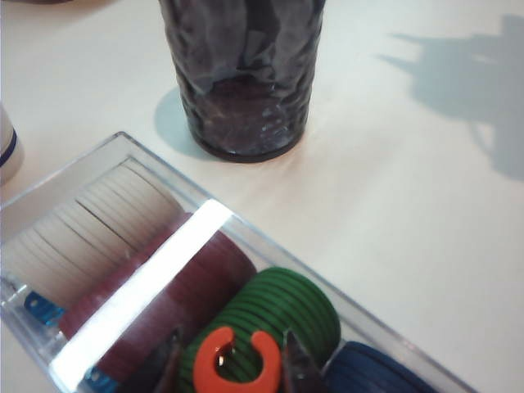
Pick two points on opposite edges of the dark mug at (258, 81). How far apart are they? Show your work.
Actual size ≈ 6.7 cm
Endpoints: (178, 81), (312, 81)
Apparent size = 312 − 178 = 134 px
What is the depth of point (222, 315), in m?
0.119
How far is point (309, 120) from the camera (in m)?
0.230
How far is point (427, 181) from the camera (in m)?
0.203
